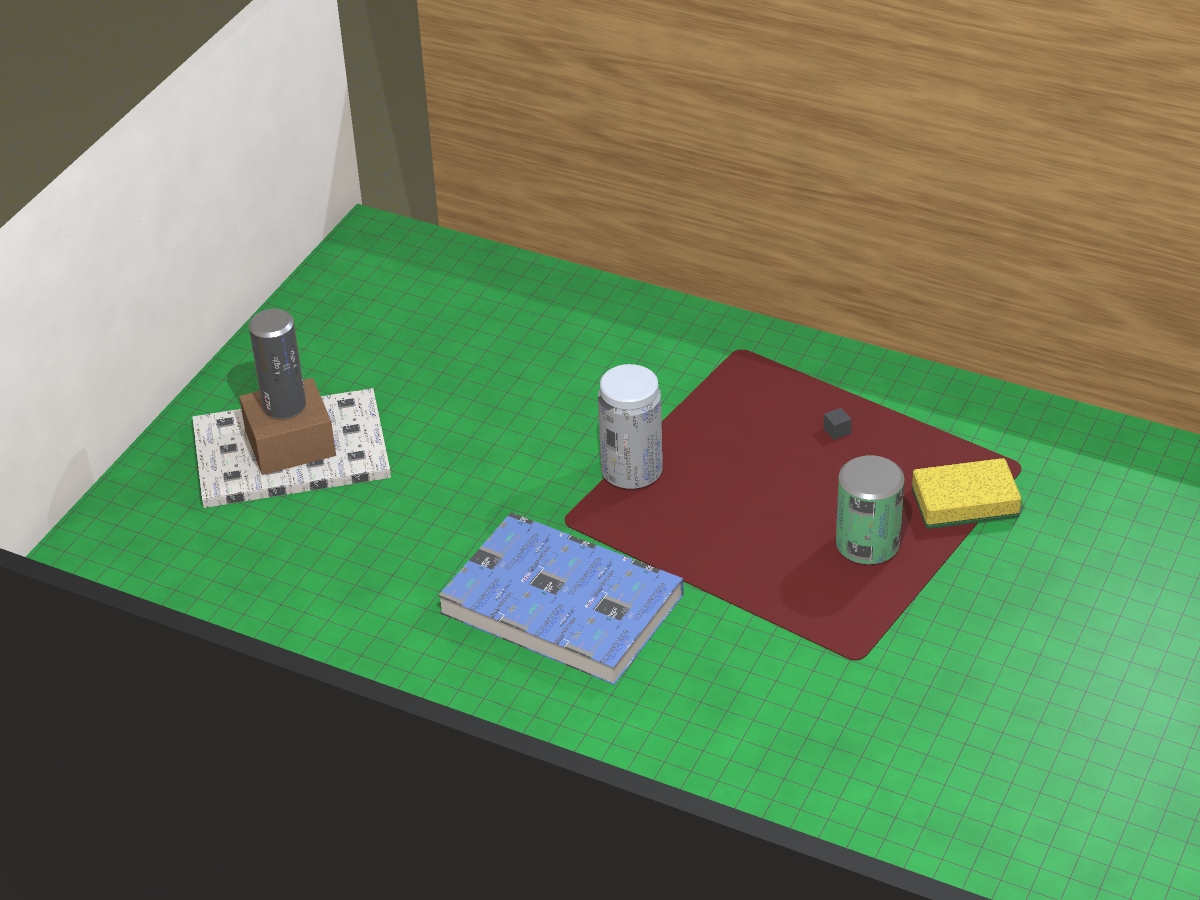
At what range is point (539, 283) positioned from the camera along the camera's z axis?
10.362 ft

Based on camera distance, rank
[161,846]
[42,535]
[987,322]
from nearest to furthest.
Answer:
[161,846] < [42,535] < [987,322]

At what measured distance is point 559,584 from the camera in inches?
106.17

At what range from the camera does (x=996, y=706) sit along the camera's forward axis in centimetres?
257.6

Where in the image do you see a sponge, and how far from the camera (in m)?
(966, 493), 2.779 m

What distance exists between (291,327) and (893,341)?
3.134 ft

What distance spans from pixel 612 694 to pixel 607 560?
7.21 inches

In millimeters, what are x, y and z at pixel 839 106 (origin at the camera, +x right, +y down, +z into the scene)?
(316, -453, 3129)

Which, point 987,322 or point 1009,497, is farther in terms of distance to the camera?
point 987,322

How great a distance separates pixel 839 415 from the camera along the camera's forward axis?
9.514 ft

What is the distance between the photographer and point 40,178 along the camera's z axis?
4.496 meters

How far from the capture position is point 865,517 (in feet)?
8.817

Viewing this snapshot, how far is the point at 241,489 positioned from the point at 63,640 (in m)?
0.619

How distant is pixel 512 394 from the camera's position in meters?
2.991

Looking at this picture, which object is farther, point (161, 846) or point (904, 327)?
point (904, 327)

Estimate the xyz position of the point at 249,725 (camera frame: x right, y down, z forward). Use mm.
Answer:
(-325, 255, 2201)

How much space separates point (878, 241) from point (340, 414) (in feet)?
2.616

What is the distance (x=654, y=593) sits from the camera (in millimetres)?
2681
